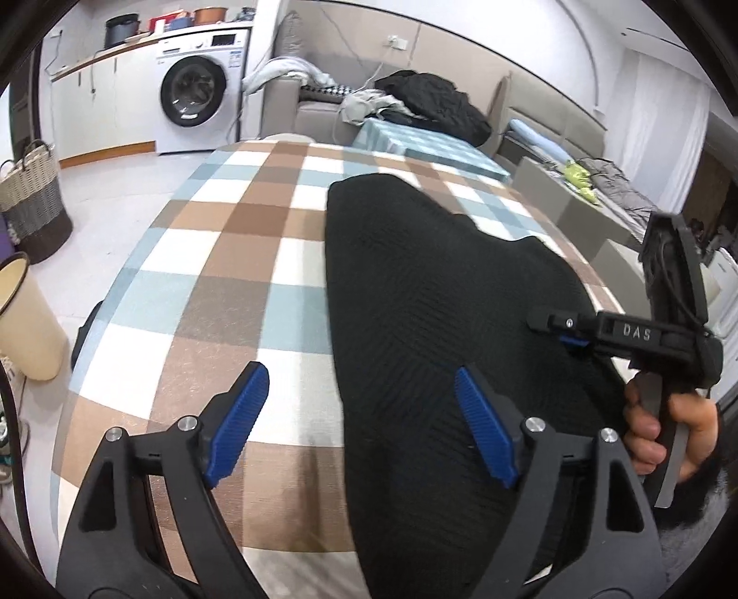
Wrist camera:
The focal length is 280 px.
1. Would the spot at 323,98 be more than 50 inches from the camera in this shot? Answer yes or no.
yes
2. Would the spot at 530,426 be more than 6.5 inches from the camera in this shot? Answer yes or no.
no
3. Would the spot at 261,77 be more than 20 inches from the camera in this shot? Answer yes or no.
yes
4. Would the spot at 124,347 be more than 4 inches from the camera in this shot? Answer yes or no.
yes
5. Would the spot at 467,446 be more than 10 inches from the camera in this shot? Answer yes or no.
no
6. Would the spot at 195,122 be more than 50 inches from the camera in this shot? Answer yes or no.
yes
